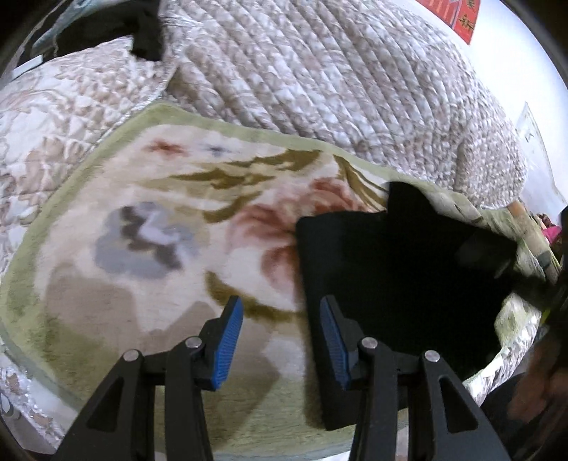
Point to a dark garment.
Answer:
[141, 32]

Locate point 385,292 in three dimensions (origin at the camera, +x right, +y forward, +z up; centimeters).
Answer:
(9.1, 17.0, -4.3)

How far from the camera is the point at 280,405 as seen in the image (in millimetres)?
112

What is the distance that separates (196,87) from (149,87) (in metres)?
0.103

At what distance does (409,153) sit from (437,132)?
113 millimetres

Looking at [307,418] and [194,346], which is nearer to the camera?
[194,346]

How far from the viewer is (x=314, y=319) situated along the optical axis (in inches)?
6.22

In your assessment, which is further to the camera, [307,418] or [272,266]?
[272,266]

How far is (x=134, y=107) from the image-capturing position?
27.2 cm

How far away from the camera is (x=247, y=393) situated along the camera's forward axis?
112 mm

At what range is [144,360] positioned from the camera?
0.065 m

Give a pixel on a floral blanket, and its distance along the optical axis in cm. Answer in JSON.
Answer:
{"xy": [149, 227], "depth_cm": 17.0}

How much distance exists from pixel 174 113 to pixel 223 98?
112 millimetres

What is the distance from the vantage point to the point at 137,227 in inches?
6.45

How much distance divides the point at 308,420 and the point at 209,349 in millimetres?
96

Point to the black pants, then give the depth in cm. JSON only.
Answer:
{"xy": [397, 277], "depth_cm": 18.0}

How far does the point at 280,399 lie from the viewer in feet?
0.379

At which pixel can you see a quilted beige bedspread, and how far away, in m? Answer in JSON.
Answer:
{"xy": [319, 78], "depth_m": 0.375}

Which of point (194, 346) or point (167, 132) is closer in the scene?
point (194, 346)

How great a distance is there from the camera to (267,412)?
0.107 metres

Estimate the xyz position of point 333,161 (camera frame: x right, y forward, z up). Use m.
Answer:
(0.093, 0.358, 0.143)
